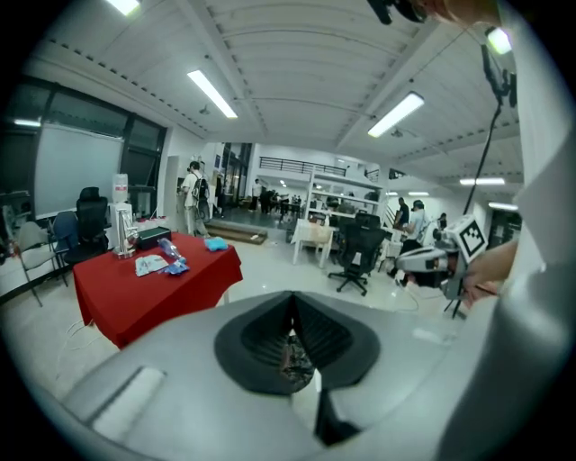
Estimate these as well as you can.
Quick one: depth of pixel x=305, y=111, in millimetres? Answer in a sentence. The estimated depth of pixel x=305, y=111 from the camera is 2172 mm.
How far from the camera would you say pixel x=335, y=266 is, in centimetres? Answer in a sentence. From the lens, pixel x=335, y=266 is about 260.5 cm away.
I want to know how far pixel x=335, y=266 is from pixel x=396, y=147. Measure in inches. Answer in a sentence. The direct distance between pixel x=335, y=266 and pixel x=396, y=147 works out to 130.3 in.
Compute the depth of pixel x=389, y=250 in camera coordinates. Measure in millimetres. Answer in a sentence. In this image, the depth of pixel x=389, y=250 is roughly 2321 mm.
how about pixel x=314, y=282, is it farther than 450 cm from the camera No.
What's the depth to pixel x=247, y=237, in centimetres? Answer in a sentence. Measured from the camera, pixel x=247, y=237 is 326.8 cm away.
